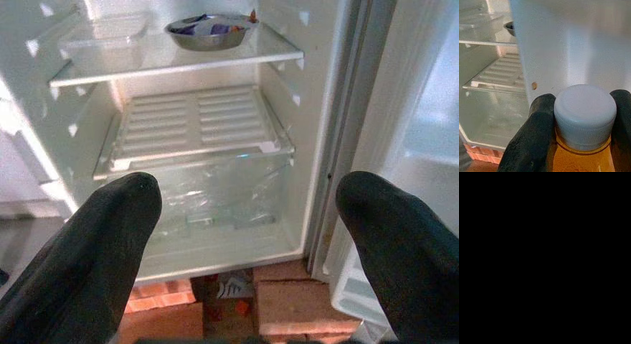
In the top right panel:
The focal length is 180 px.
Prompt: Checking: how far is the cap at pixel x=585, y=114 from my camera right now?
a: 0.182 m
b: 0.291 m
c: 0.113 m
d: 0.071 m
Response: d

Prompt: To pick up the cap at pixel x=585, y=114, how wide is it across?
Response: 0.026 m

